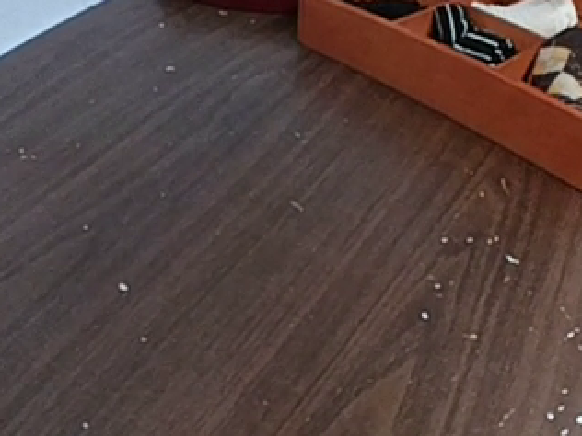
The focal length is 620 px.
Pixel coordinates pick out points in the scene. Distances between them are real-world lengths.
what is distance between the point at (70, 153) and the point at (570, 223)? around 12.5 in
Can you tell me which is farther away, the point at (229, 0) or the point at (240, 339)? the point at (229, 0)
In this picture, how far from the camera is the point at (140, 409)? around 10.0 in
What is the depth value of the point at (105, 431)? around 9.7 in
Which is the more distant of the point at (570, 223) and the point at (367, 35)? the point at (367, 35)
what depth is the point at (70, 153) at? around 15.4 in
